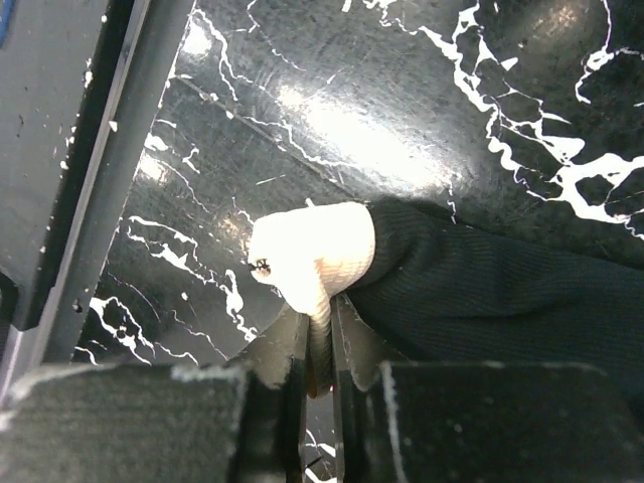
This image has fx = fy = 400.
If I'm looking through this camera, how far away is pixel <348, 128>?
approximately 6.0 inches
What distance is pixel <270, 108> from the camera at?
approximately 6.4 inches
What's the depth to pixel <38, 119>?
approximately 8.3 inches
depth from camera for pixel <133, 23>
approximately 7.4 inches
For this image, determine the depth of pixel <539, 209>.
approximately 5.3 inches
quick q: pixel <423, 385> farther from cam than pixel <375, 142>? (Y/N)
N
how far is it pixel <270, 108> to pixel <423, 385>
approximately 5.8 inches
